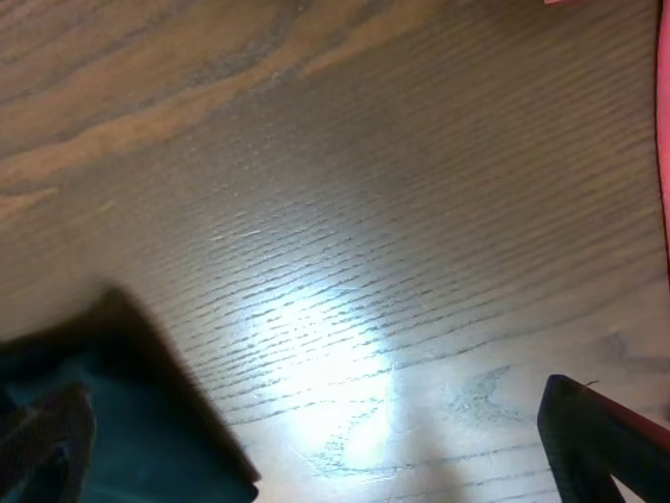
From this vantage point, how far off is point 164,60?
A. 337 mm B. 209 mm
B.

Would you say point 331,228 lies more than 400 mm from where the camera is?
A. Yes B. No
B.

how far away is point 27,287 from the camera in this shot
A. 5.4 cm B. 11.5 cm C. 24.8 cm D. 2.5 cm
C.

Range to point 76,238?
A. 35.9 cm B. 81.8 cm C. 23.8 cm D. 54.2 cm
C.

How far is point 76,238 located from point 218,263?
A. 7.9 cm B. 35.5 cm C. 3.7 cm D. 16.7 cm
A.

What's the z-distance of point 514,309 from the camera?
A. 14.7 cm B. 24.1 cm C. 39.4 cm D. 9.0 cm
B.

